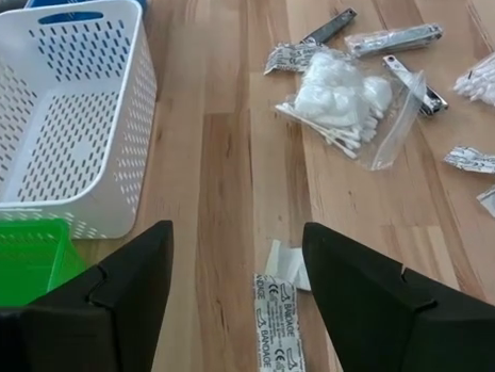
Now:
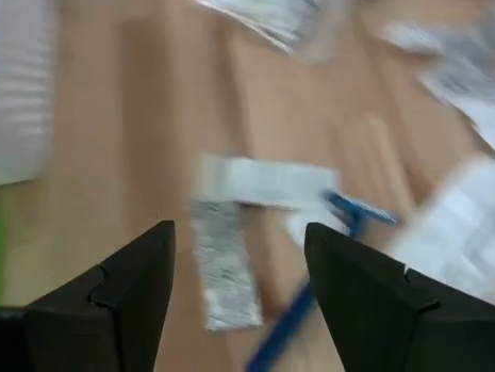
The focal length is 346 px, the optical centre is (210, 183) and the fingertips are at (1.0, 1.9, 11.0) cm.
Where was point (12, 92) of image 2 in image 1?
[126, 168]
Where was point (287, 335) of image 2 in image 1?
out of view
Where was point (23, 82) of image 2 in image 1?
[132, 160]
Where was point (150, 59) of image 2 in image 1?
[231, 149]
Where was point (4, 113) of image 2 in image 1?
[119, 185]
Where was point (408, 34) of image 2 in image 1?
[465, 154]
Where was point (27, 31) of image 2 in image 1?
[139, 118]
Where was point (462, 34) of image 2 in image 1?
out of view
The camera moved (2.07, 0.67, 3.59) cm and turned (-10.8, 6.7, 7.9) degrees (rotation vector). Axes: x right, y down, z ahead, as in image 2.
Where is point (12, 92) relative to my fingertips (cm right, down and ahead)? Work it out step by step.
Same point in image 1: (126, 168)
Lens distortion: small
With the camera's turn undone = (126, 168) rotated by (10.8, -6.7, -7.9) degrees = (73, 115)
Shift in x = 73 - 12 = 61 px
Pixels from centre = 73 - 210 = -137 px
Depth = (focal length * move right - pixels from centre * move ahead) / shift = (346 * 2.07 - (-137) * 3.59) / 61 = (716.22 - (-491.83)) / 61 = 1208.05 / 61 = 19.8 cm
Right of the camera ≈ -11.5 cm
Down from the camera ≈ -5.3 cm
From the fingertips = (right, down, depth) - fingertips = (-11.5, -5.3, 19.8) - (1.0, 1.9, 11.0) = (-12.5, -7.2, 8.8) cm
Between the fingers? no
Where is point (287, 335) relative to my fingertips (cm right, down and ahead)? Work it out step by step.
Same point in image 1: out of view, so can't triangulate
Estimated depth ≈ 19.1 cm
Right of the camera = (x - centre x) * depth / focal length = (287 - 210) * 19.1 / 346 = 4.3 cm
Down from the camera = (y - centre y) * depth / focal length = (335 - 183) * 19.1 / 346 = 8.4 cm
From the fingertips = (right, down, depth) - fingertips = (4.3, 8.4, 19.1) - (1.0, 1.9, 11.0) = (3.3, 6.5, 8.1) cm
Between the fingers? no
